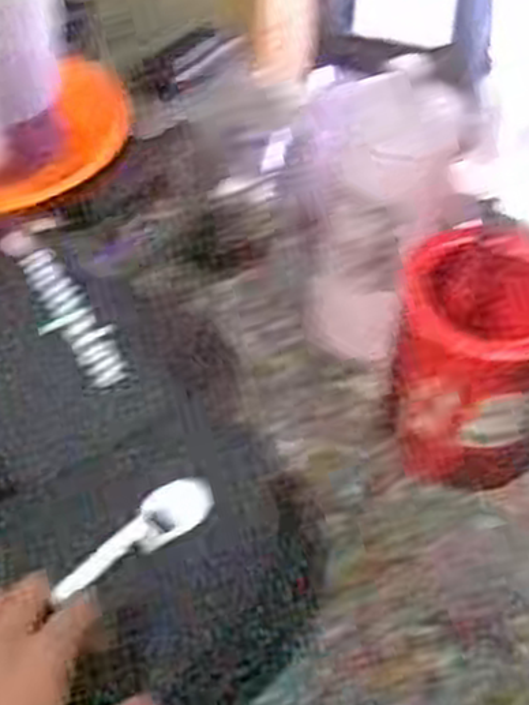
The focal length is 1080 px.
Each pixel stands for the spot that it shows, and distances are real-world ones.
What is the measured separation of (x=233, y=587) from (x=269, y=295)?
262 millimetres

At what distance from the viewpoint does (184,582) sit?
2.149ft

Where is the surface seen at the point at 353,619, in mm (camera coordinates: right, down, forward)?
(52, 158, 693)

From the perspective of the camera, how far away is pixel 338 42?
7.383ft

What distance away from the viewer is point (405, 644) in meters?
0.687

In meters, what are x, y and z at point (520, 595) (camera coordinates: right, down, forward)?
(0.156, 0.145, 0.711)

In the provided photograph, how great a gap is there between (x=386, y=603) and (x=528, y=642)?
0.085 m

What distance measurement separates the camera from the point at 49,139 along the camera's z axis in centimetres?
88.8

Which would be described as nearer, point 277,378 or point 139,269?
point 277,378

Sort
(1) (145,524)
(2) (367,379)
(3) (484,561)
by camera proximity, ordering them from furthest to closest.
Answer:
(2) (367,379) > (3) (484,561) > (1) (145,524)

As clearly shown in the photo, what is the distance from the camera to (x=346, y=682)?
2.181 ft

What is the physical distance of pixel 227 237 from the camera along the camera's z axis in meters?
0.890

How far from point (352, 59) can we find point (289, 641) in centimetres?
176.1

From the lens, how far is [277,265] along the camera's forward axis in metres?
0.872

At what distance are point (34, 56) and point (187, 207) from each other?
18.0 cm

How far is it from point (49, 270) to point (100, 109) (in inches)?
8.62

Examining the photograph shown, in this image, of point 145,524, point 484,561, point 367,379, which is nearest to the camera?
point 145,524

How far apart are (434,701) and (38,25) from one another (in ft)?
1.870

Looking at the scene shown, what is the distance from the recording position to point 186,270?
0.875 metres

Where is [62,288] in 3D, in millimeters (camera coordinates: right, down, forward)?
(-148, -47, 780)

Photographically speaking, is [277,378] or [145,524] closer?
[145,524]

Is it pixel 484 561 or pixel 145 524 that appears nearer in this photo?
pixel 145 524

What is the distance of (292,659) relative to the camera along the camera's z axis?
2.188ft
